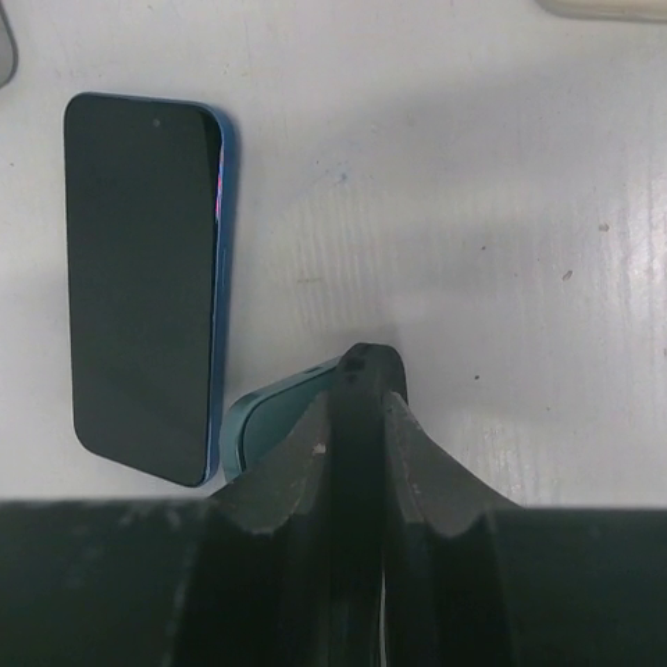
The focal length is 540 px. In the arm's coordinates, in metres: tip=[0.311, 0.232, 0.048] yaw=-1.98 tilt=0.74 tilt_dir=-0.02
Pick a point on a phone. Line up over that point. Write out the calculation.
Phone: at (147, 239)
Spot straight below the gripper: (393, 374)
Offset right in the image ≈ -0.093 m
Offset up in the image ≈ 0.045 m
Image right, in the arm's axes = (cos(yaw), sin(yaw)) = (cos(-1.98), sin(-1.98)) = (-0.398, -0.917)
Image up, in the arm's axes = (-sin(yaw), cos(yaw)) = (0.917, -0.398)
Move = offset right × image right + offset up × image up = -0.093 × (-0.398, -0.917) + 0.045 × (0.917, -0.398) = (0.078, 0.067) m
Goal = tip + move = (0.311, 0.232) + (0.078, 0.067) = (0.389, 0.299) m
Length of the move = √(0.078² + 0.067²) = 0.103 m
Lined up before moving (within 0.02 m)? 0.103 ≥ 0.02, so no
